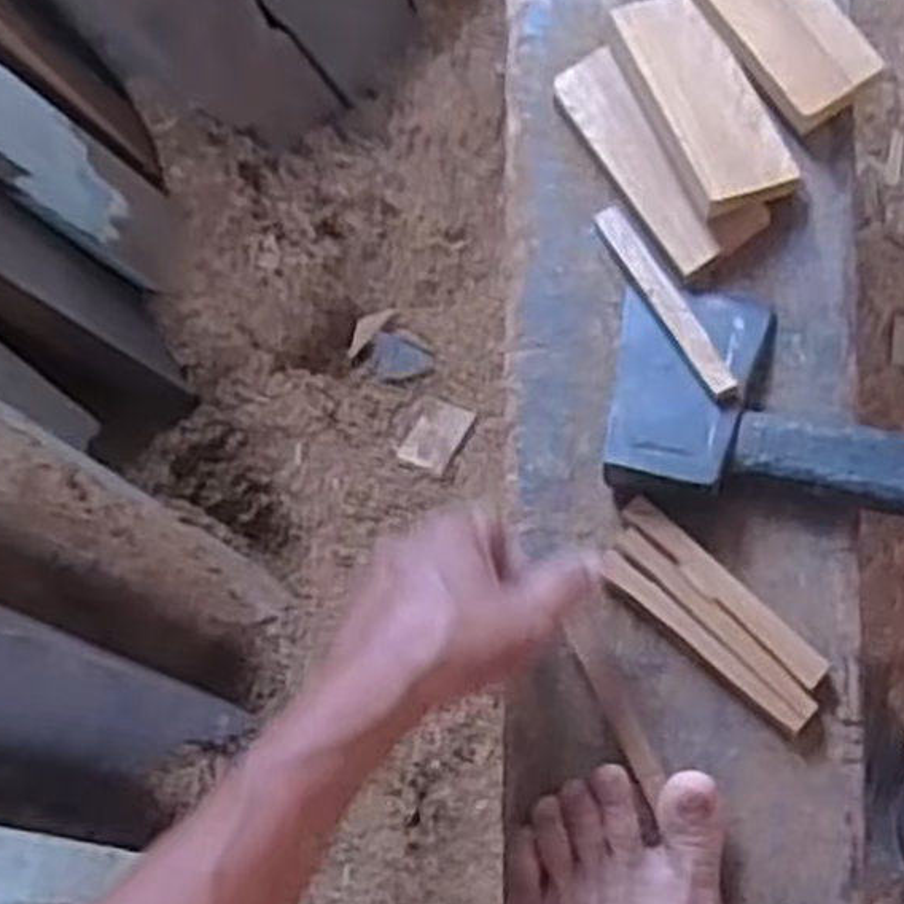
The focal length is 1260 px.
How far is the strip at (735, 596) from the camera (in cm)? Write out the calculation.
Endpoints: (619, 512), (829, 674)
True size ≈ 13.0 cm
Size in the image = √((829 − 619)² + (674 − 512)²) = 265 px
Distance from the camera = focal length × true size ÷ size in the image = 1260 × 13.0 ÷ 265 = 61.8 cm
